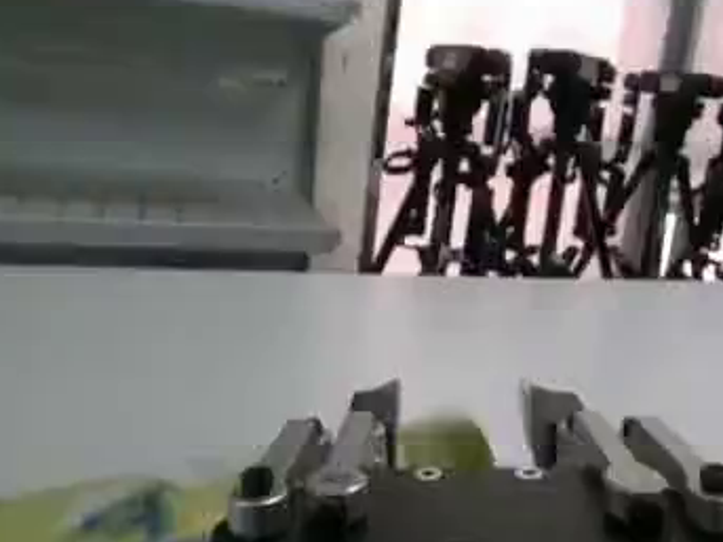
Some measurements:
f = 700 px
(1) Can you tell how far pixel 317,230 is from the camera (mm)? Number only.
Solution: 1126
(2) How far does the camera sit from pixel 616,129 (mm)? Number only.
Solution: 1660
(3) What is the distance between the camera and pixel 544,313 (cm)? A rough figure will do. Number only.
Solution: 62
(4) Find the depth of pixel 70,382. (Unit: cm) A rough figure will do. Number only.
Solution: 41
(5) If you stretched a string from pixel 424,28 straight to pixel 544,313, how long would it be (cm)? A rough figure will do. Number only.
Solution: 122
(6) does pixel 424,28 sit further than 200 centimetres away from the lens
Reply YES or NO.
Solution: NO
